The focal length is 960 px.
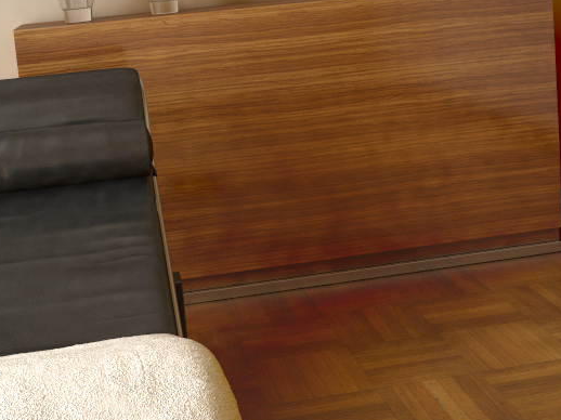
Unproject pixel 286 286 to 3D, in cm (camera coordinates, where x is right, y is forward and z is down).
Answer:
(2, 306, 24)

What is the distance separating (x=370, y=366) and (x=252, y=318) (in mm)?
494

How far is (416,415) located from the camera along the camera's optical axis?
87.0 inches

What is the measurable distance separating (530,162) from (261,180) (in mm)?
881

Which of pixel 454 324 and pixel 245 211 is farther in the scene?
pixel 245 211

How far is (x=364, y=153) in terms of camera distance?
3.00m

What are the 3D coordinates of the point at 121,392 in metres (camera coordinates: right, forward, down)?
(-0.20, 1.23, 0.23)

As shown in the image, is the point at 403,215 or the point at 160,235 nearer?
the point at 160,235

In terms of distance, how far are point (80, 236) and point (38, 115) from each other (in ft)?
1.10

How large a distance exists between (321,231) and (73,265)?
1179mm

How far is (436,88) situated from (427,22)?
211 mm

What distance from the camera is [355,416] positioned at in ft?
7.30

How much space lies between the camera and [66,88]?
2241 mm

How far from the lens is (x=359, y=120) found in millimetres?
2975

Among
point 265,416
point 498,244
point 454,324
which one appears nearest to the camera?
point 265,416

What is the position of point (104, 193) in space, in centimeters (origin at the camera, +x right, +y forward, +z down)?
(-40, 215, -4)

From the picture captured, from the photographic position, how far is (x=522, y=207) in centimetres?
315

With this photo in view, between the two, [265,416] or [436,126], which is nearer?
[265,416]

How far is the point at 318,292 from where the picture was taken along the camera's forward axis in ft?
9.93

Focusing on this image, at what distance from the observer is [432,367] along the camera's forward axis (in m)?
2.44

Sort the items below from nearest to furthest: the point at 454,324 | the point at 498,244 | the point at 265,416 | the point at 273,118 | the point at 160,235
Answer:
the point at 160,235 → the point at 265,416 → the point at 454,324 → the point at 273,118 → the point at 498,244

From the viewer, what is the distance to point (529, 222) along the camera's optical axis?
10.4 feet

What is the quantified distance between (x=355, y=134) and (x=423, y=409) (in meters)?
1.02
